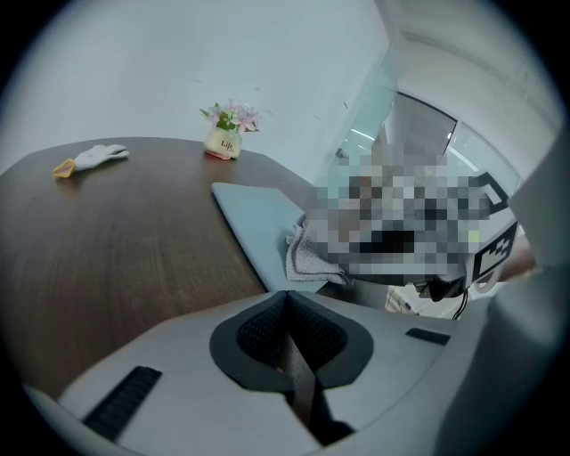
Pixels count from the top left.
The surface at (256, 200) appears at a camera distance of 23 cm.
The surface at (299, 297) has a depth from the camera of 10 cm.
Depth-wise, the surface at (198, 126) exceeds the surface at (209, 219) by 28 cm.
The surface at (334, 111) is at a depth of 88 cm.
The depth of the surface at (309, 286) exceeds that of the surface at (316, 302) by 5 cm.
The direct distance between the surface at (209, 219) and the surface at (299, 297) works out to 15 cm.
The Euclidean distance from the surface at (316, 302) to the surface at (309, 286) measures 5 cm.
